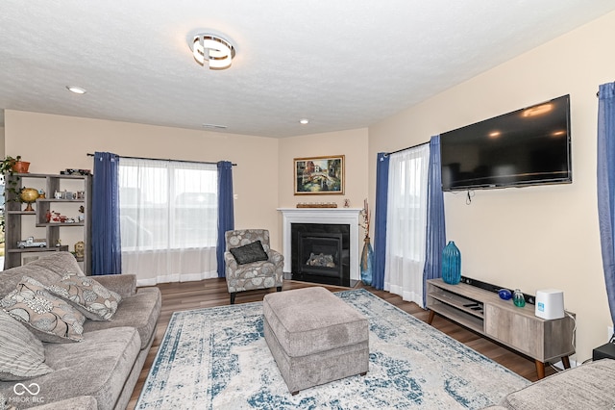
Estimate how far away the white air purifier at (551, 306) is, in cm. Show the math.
Edges: (535, 304), (564, 304)
True span ≈ 22.6 cm
Span in the image = 564 − 535 = 29 px
Focal length ≈ 270 px
Distance from the camera = focal length × true span / span in the image = 270 × 22.6 / 29 = 210.4 cm
